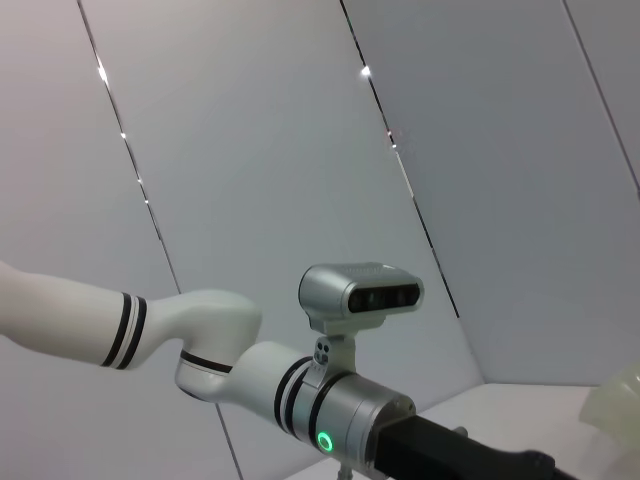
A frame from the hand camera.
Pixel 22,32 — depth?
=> Around 33.0 inches.
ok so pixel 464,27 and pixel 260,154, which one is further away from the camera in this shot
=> Pixel 260,154.
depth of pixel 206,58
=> Around 36.1 inches.
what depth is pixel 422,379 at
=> Around 36.9 inches.
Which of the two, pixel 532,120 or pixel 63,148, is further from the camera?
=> Pixel 63,148.
